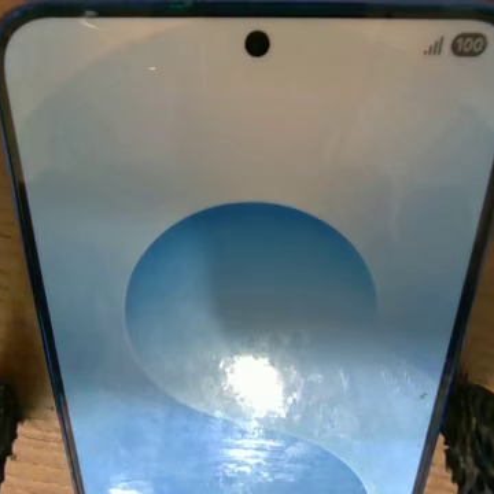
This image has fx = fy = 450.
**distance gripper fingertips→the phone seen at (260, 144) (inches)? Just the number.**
2.2

